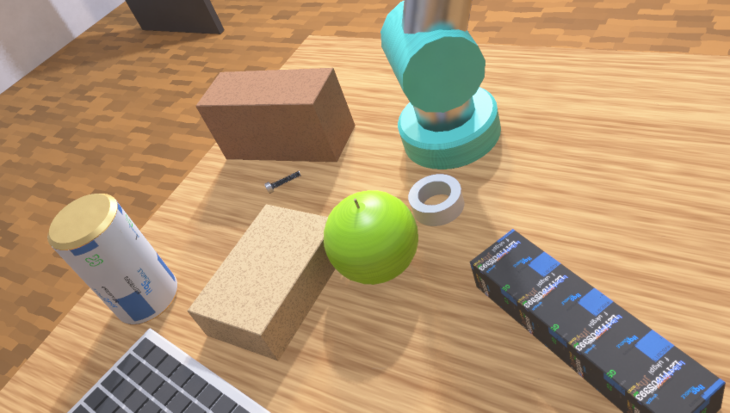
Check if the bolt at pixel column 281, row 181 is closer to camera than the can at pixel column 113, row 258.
No.
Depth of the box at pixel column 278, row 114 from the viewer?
27.8 inches.
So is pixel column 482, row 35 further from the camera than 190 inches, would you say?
No.
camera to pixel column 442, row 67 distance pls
23.6 inches.
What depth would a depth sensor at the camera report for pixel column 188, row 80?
103.2 inches.
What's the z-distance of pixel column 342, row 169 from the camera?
28.5 inches.
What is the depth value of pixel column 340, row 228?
22.0 inches.
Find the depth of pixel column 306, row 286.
23.2 inches.
